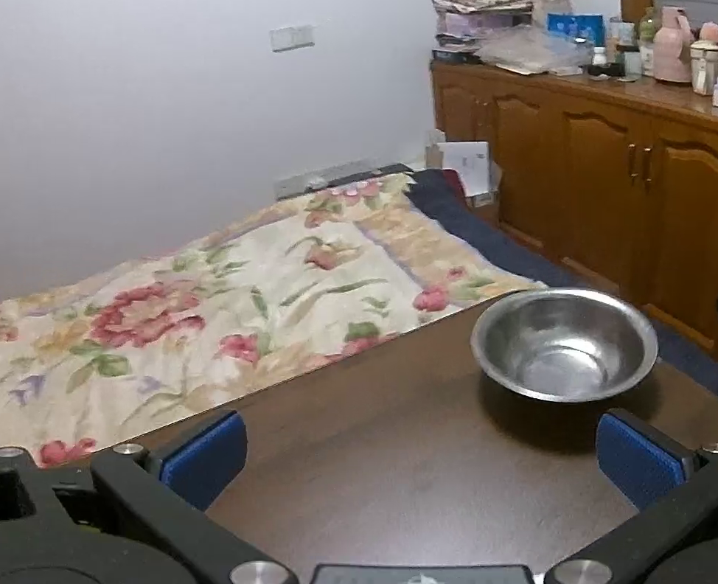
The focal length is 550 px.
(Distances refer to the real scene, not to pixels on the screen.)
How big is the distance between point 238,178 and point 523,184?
1105mm

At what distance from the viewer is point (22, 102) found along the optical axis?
1.663 meters

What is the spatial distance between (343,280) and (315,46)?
1.305 meters

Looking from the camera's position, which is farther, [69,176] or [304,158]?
[304,158]

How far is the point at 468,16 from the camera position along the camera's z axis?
6.261ft

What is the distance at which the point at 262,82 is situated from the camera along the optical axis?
6.568 ft

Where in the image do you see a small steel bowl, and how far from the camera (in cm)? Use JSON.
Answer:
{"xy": [565, 348], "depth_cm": 40.8}

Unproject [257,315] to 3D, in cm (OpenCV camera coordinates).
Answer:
(-20.0, 4.5, 106.6)

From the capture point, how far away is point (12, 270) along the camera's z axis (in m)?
1.889

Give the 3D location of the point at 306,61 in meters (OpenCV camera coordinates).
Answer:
(-0.226, -0.904, 2.027)

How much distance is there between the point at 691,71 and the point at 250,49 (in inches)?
61.29

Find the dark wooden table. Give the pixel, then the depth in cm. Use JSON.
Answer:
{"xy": [392, 484], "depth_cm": 33.1}

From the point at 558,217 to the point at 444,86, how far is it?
2.647 ft

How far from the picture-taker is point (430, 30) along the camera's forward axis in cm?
214.8

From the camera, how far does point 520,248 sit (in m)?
1.184

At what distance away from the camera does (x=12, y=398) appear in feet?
2.959

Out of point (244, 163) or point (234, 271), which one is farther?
point (244, 163)

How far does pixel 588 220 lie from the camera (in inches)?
63.85

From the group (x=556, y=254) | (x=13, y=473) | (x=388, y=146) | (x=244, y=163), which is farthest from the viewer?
(x=388, y=146)
